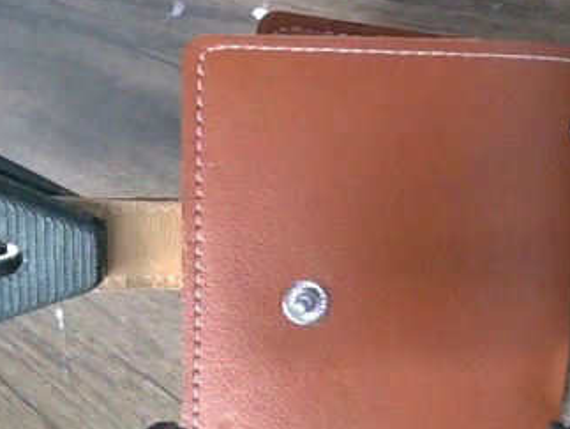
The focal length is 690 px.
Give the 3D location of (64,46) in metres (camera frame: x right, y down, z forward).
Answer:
(-0.076, -0.058, 0.247)

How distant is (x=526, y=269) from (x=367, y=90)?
0.150 ft

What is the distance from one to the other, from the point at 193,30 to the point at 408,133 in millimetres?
104

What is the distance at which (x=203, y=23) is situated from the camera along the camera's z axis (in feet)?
0.675

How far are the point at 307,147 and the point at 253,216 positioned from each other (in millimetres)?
17

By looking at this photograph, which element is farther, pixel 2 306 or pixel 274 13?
pixel 274 13

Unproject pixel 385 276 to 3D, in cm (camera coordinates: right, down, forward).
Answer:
(1.9, 1.2, 13.1)

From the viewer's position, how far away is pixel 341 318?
0.133m

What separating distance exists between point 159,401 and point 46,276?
9.2 centimetres

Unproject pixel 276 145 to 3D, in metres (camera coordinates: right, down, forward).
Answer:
(-0.001, -0.013, 0.132)

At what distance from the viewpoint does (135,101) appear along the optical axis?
22.6 cm

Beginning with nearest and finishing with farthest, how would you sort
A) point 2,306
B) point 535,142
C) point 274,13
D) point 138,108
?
point 535,142
point 2,306
point 274,13
point 138,108

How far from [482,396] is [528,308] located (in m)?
0.019

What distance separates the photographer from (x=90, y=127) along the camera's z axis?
23.9cm

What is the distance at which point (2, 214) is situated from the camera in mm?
140

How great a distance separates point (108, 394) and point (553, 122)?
17.6 cm

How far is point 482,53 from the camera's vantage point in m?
0.123

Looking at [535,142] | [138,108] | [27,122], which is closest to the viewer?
[535,142]

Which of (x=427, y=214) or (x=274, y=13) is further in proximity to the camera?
(x=274, y=13)

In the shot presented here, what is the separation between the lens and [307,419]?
0.446 feet

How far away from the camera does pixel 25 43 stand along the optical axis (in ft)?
0.857

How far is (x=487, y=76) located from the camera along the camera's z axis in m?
0.123
